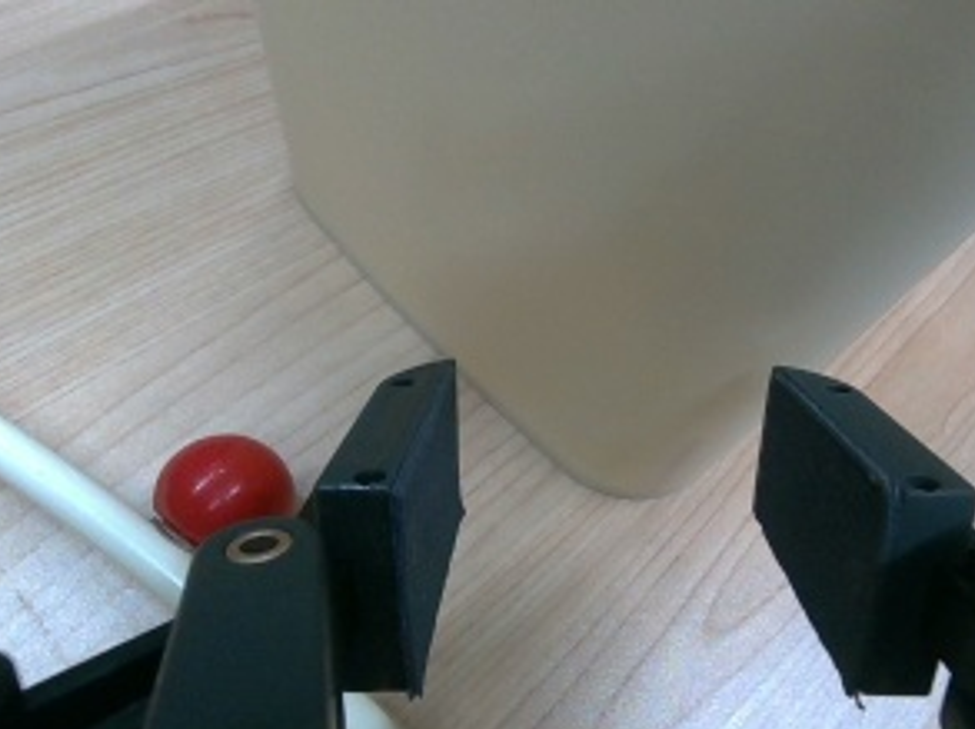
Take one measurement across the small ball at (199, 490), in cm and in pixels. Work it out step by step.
True size ≈ 2.5 cm
Edge pixels: (153, 506), (285, 462)
Size in the image = √((285 − 153)² + (506 − 462)²) = 139 px
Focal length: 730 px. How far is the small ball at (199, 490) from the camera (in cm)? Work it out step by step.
Depth = focal length × true size / size in the image = 730 × 2.5 / 139 = 13.1 cm
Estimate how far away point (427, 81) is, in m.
0.119
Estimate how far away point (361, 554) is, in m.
0.074
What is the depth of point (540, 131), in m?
0.107
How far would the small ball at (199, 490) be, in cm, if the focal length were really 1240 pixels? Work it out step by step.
Depth = focal length × true size / size in the image = 1240 × 2.5 / 139 = 22.3 cm
